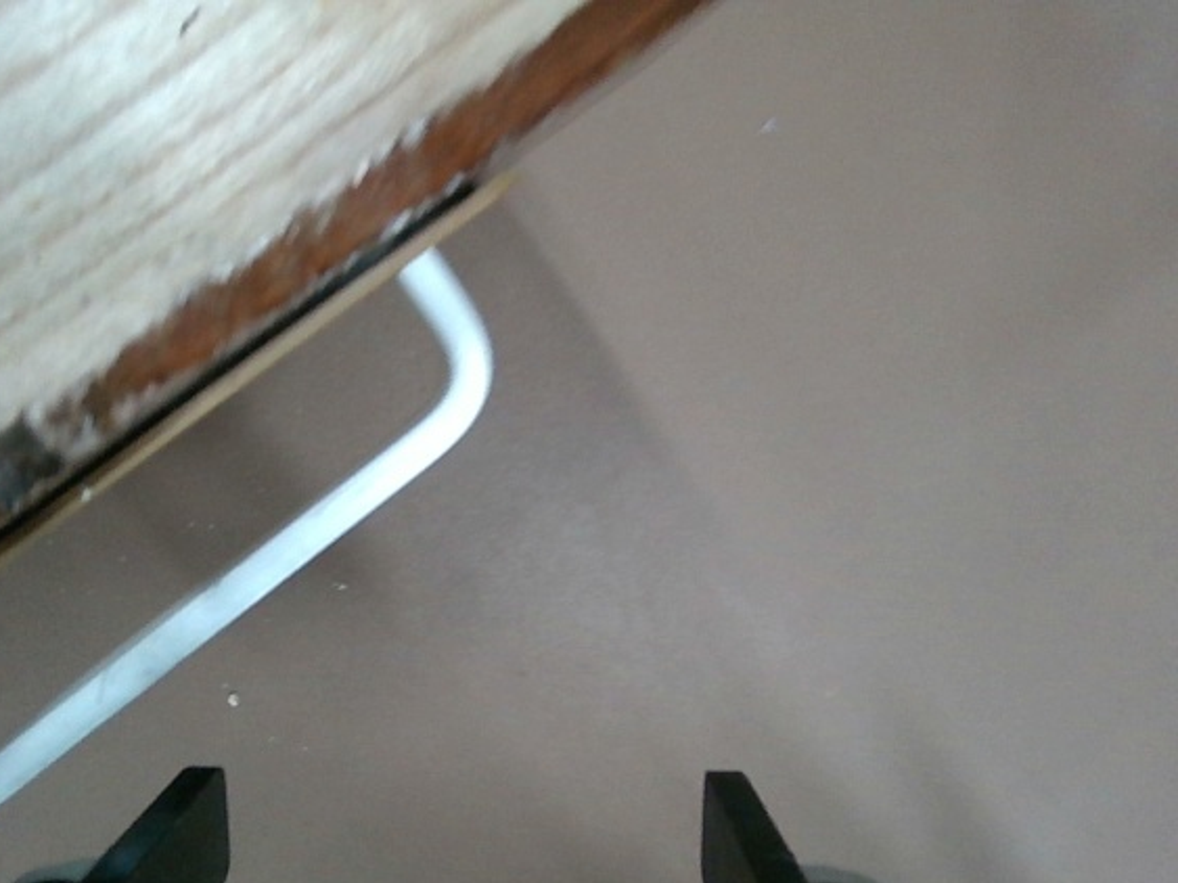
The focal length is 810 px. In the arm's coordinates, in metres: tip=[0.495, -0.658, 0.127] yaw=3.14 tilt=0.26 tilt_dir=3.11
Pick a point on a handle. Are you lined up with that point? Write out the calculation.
Handle: pixel (258, 589)
Where the gripper would land: (392, 649)
Gap right in the image ≈ -0.045 m
Gap up in the image ≈ 0.025 m
Image right, in the arm's axes = (cos(yaw), sin(yaw)) = (cos(3.14), sin(3.14)) = (-1.000, 0.002)
Image up, in the arm's axes = (-sin(yaw), cos(yaw)) = (-0.002, -1.000)
Move = gap right × image right + gap up × image up = -0.045 × (-1.000, 0.002) + 0.025 × (-0.002, -1.000) = (0.045, -0.025) m
New position = tip + move = (0.495, -0.658) + (0.045, -0.025) = (0.540, -0.683) m
Distance to move = √(0.045² + (-0.025)²) = 0.051 m
Lined up (within 0.02 m)? 0.051 ≥ 0.02, so no
